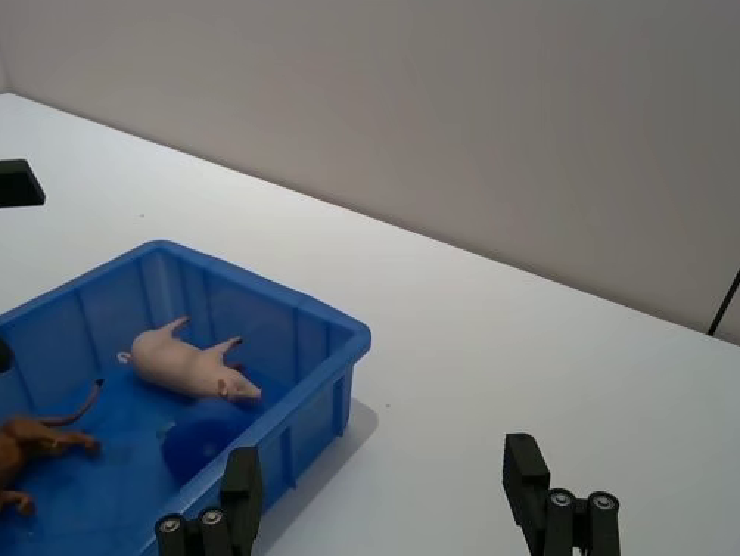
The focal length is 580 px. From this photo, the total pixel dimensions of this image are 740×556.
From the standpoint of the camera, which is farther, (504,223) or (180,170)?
(180,170)

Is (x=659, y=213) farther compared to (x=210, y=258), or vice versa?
(x=659, y=213)

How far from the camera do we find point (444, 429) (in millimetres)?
363

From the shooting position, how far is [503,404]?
1.260 ft

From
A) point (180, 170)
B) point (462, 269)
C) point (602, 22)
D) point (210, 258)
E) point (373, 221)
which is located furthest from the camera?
point (180, 170)

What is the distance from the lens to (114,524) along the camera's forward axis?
29.3 cm

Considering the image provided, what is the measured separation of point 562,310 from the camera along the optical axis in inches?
19.01

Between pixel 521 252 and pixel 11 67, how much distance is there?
79.3 cm

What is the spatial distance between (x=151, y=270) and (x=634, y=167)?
1.196 ft

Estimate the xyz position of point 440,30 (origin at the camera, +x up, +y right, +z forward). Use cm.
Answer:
(20.4, 5.8, 48.8)

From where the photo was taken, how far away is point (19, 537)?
28.3 centimetres

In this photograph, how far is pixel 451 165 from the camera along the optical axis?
53.5 centimetres

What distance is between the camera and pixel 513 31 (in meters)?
0.456

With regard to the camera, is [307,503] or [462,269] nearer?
[307,503]

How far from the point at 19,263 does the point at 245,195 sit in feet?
0.746

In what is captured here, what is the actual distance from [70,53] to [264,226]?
1.383ft

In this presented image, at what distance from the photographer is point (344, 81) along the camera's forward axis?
558 mm

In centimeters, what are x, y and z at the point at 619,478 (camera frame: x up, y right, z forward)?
(-11.9, 14.8, 33.8)

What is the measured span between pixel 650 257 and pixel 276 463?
346 mm

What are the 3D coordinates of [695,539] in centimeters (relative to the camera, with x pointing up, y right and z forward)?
(-14.1, 17.6, 30.6)

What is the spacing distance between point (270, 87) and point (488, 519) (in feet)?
1.559

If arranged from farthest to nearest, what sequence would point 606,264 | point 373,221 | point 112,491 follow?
point 373,221
point 606,264
point 112,491

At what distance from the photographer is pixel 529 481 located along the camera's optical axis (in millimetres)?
152
